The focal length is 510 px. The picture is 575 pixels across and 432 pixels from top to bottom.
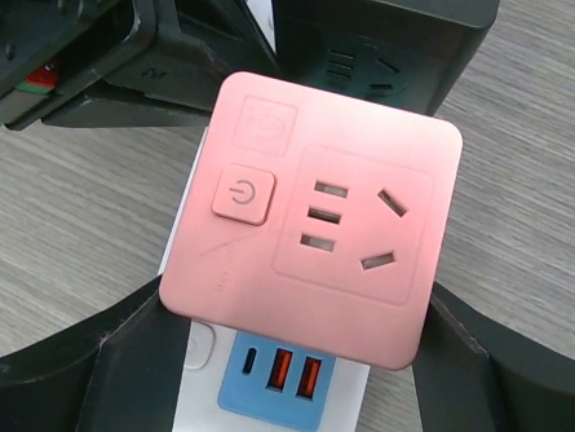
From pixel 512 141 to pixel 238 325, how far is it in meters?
0.155

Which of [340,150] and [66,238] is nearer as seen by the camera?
[340,150]

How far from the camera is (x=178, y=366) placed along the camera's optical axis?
0.131 meters

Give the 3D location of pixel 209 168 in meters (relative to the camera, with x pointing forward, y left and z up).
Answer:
(0.110, 0.017, 0.010)

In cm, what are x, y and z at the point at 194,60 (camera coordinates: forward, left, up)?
(11.4, 2.1, 3.5)

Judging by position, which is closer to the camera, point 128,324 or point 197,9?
point 128,324

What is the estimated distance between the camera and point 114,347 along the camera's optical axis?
90 mm

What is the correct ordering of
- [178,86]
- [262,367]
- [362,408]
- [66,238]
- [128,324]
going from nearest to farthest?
[128,324] < [178,86] < [262,367] < [362,408] < [66,238]

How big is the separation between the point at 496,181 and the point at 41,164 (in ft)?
0.621

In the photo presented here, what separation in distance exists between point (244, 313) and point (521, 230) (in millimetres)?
140

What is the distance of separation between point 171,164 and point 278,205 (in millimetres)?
116

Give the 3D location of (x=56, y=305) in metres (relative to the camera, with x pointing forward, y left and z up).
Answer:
(0.202, 0.091, -0.036)

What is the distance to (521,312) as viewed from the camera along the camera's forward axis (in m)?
0.193

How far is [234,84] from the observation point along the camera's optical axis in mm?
110

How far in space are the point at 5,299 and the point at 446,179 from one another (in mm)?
180

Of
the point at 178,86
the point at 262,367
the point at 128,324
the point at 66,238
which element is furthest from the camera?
the point at 66,238

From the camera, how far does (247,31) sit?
0.503 feet

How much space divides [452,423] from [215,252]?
60 millimetres

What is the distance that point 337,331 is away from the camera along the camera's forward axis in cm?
10.4

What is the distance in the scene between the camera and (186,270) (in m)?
0.109

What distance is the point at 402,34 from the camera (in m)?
0.127

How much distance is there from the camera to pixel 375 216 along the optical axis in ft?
0.350

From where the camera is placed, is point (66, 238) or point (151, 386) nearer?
point (151, 386)
